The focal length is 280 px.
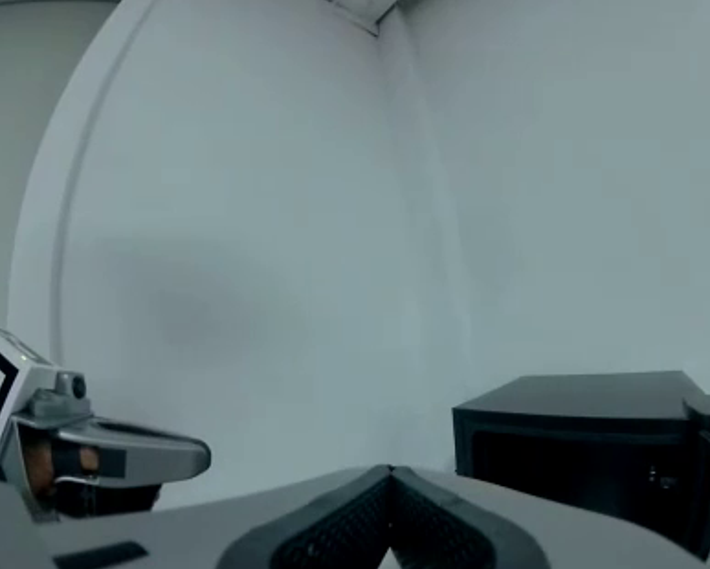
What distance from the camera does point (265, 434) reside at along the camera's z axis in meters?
0.54

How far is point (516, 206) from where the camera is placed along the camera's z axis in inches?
26.67

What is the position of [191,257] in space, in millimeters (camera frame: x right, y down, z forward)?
(-342, -64, 563)

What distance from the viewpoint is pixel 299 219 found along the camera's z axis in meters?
0.73

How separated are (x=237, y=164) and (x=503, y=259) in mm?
724

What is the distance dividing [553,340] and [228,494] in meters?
0.82

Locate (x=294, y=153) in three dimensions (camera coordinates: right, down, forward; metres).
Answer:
(-0.173, -0.369, 0.773)

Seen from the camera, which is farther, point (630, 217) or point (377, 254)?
point (377, 254)

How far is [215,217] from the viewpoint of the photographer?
0.61 meters

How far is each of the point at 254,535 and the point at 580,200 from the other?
31.24 inches

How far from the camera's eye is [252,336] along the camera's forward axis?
58.7 centimetres

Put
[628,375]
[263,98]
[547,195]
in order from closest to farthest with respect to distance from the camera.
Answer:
[628,375], [547,195], [263,98]

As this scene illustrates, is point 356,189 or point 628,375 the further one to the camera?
point 356,189

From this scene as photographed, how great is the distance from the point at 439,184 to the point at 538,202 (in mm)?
330

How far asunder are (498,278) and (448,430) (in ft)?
1.54

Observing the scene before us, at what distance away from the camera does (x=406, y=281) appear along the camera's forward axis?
2.898ft

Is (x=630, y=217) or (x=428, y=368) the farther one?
(x=428, y=368)

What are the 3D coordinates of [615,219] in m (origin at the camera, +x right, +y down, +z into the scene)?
(0.572, -0.177, 0.471)

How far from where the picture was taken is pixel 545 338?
22.64 inches

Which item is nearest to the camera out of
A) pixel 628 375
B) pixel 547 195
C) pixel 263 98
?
pixel 628 375

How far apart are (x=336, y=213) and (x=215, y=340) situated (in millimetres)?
462

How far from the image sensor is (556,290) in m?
0.57

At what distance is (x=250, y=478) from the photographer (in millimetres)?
488
